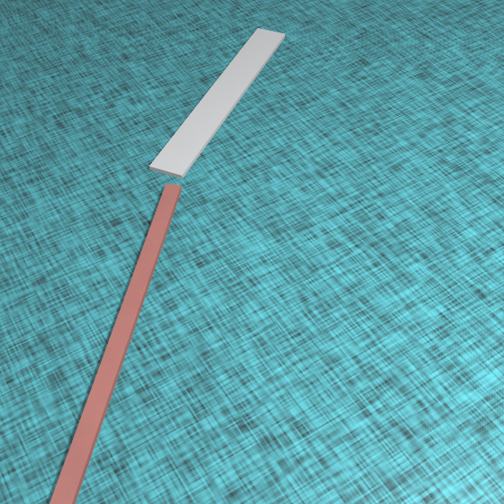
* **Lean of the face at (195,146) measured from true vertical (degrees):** 89
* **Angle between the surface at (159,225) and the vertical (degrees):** 90
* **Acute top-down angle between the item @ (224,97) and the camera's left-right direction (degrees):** 67
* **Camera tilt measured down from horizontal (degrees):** 48
